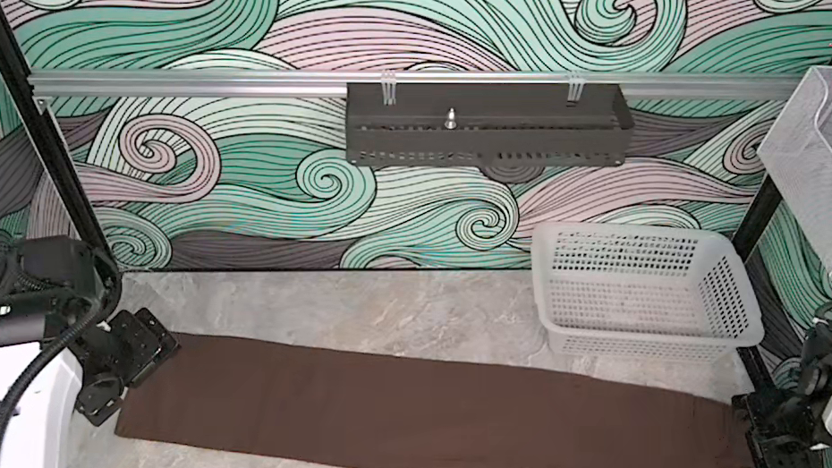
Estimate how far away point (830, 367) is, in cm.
65.4
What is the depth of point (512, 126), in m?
0.984
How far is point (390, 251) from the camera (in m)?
1.252
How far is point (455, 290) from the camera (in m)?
1.236
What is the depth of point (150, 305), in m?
1.204
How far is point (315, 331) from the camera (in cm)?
116.9
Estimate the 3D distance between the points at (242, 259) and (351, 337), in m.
0.292
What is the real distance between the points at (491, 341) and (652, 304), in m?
0.313
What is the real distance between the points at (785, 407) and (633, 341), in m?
0.313
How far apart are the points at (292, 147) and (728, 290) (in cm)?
78.6
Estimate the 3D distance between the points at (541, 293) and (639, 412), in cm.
24.6
